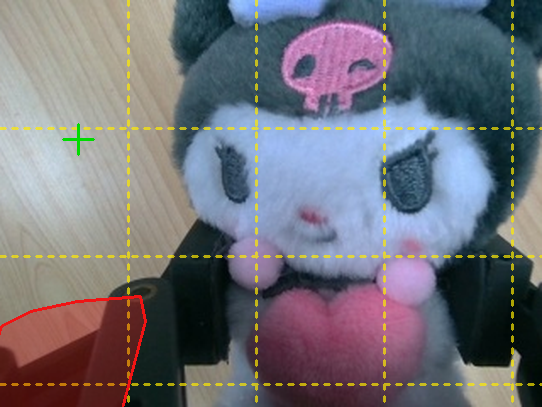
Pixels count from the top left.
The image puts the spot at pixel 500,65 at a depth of 6.1 centimetres.
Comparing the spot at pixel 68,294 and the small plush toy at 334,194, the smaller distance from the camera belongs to the small plush toy at 334,194.
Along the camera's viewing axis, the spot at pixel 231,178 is 7.4 centimetres out.
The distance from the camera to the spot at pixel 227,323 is 8.2 centimetres.
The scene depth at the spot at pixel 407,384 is 6.7 centimetres.
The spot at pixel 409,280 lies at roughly 6.9 centimetres from the camera.
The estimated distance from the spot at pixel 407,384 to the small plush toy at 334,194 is 3.8 centimetres.
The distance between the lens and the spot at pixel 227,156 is 7.3 centimetres.
